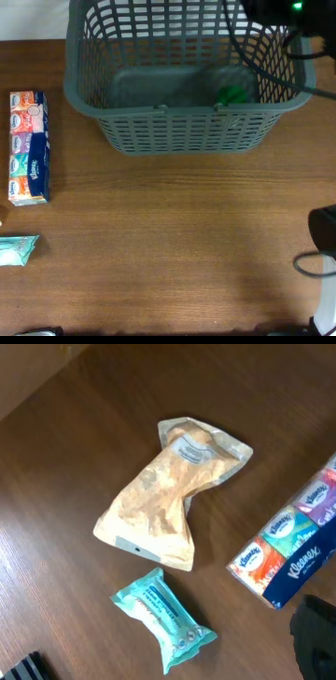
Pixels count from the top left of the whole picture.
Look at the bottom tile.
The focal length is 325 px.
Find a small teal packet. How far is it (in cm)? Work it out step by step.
Location: (164, 619)
Edge pixels: (137, 580), (192, 657)
Apparent size = √((192 - 137)² + (657 - 580)²) = 95 px
Real size ≈ 11.4 cm
Distance from the camera = focal length · real size / apparent size = 325 · 11.4 / 95 = 39.0 cm
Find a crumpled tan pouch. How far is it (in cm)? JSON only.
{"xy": [164, 492], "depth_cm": 45.9}
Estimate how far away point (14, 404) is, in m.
0.567
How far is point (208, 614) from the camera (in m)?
0.425
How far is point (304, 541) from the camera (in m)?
0.369
